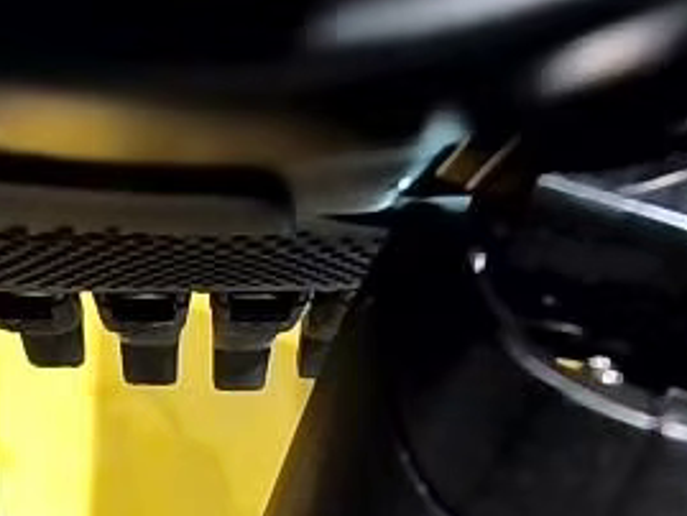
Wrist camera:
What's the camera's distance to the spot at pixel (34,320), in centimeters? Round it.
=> Depth: 15 centimeters.
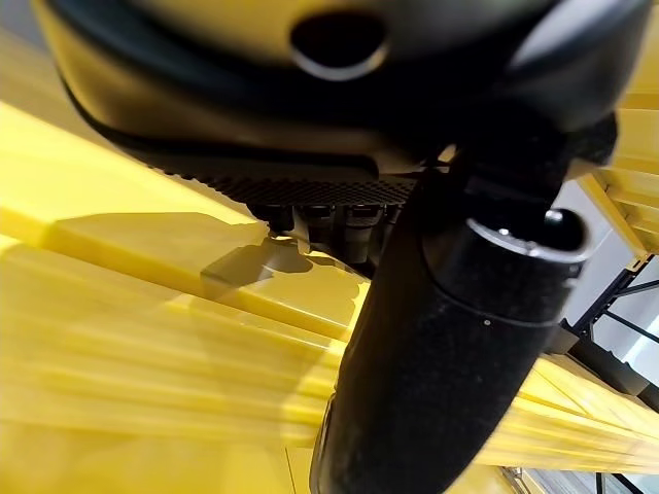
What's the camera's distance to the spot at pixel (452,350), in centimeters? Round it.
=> Depth: 7 centimeters.
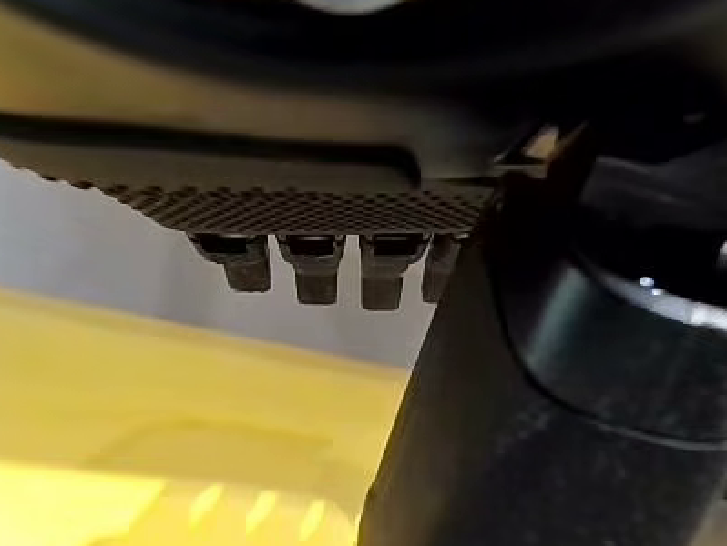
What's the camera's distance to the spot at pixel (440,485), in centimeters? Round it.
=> Depth: 7 centimeters.
